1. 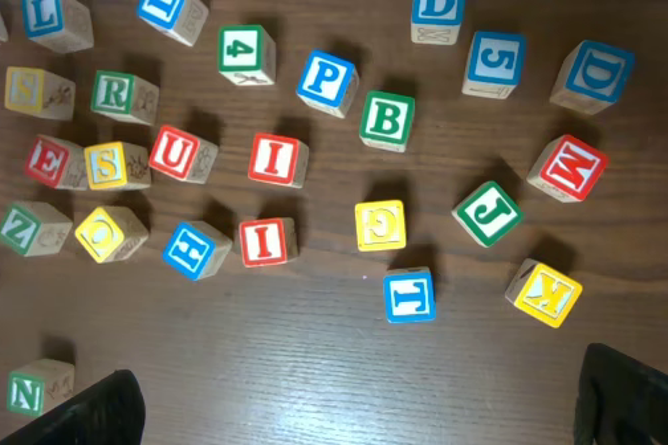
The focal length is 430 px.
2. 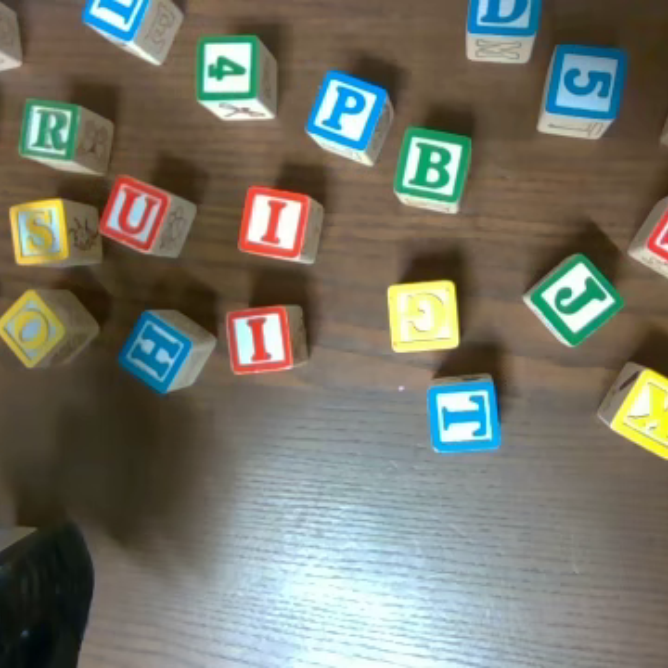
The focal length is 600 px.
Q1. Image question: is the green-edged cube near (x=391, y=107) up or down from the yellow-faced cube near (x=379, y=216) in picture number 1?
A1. up

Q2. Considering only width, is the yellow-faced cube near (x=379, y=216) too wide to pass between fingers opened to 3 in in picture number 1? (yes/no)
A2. no

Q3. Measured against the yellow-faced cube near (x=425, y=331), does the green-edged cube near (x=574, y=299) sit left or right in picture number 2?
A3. right

